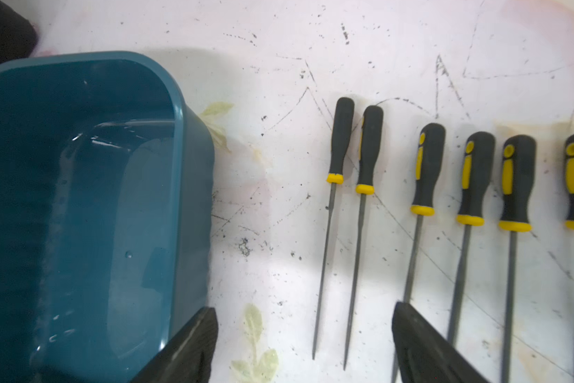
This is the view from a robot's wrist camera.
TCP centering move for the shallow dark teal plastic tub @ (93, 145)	Left: 0.188m; up: 0.024m
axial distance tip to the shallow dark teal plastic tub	0.136m
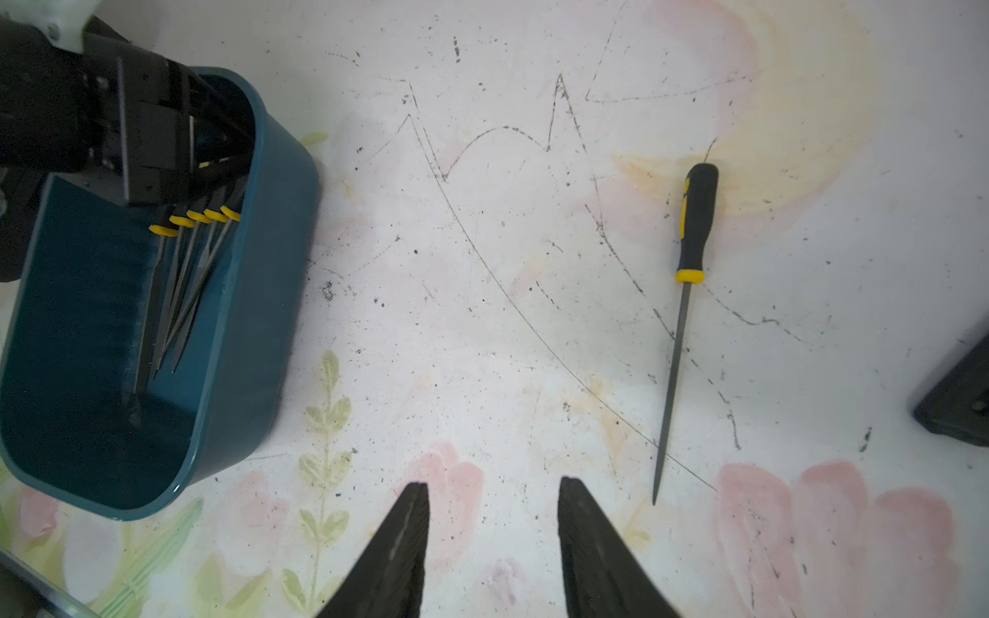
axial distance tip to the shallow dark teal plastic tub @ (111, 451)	0.102m
